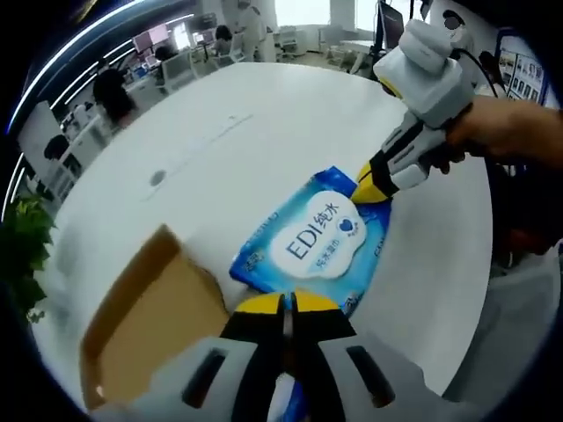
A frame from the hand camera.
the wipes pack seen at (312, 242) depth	17.2 cm.
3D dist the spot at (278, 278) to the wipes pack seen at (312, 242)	4.6 cm.
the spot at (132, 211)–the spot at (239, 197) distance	23.0 cm.
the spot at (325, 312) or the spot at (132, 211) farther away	The spot at (132, 211).
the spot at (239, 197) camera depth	25.5 cm.
